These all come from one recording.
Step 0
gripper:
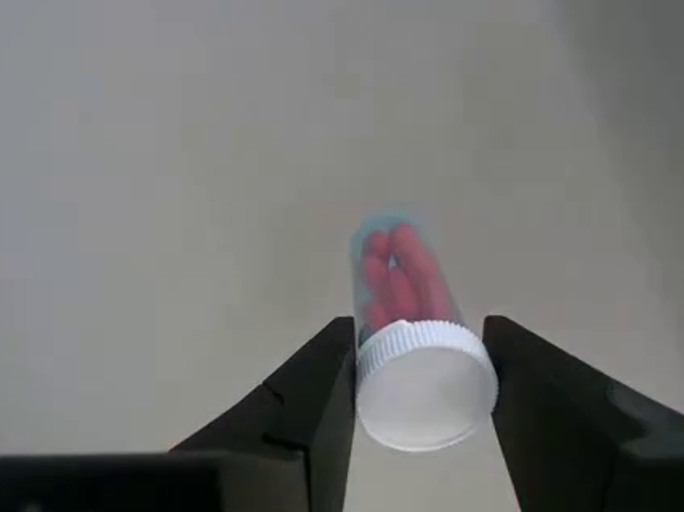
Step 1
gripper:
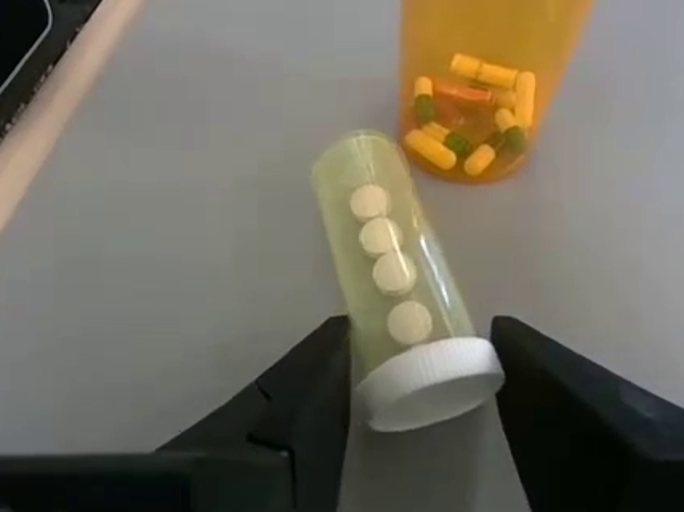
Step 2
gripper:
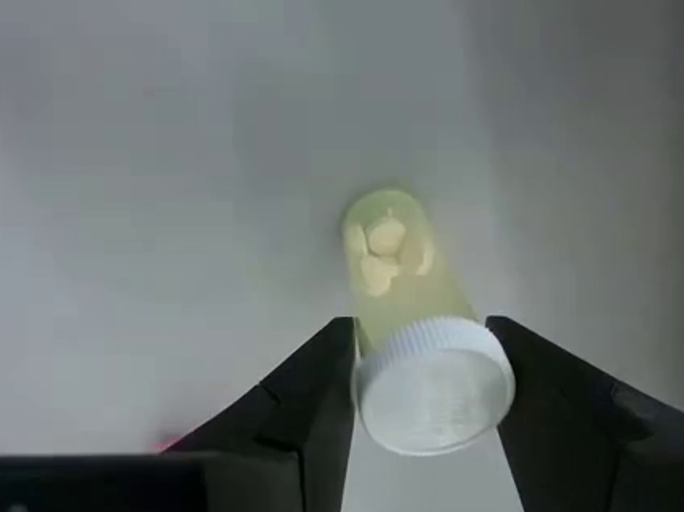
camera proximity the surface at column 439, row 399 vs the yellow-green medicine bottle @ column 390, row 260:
surface at column 439, row 399
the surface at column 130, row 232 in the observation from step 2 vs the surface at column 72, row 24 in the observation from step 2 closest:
surface at column 72, row 24 in the observation from step 2
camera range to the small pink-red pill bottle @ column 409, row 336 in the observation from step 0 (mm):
89
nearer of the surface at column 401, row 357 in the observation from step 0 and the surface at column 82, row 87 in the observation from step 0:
surface at column 401, row 357 in the observation from step 0
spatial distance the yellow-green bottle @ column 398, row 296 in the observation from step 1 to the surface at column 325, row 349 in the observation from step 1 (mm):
19
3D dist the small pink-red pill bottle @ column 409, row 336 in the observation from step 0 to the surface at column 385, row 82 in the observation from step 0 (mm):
114
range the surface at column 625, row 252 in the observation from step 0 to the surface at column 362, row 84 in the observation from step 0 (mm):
107
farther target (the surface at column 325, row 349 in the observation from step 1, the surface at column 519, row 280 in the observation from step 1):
surface at column 519, row 280 in the observation from step 1
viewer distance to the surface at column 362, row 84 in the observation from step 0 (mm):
177
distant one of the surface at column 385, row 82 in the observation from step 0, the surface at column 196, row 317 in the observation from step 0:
surface at column 196, row 317 in the observation from step 0
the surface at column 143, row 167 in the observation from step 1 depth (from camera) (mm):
147
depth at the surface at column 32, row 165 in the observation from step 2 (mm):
121
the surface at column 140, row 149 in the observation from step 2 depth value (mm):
121
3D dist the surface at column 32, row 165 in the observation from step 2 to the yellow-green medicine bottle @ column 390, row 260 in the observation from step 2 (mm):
83
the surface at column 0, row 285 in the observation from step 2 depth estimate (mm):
137
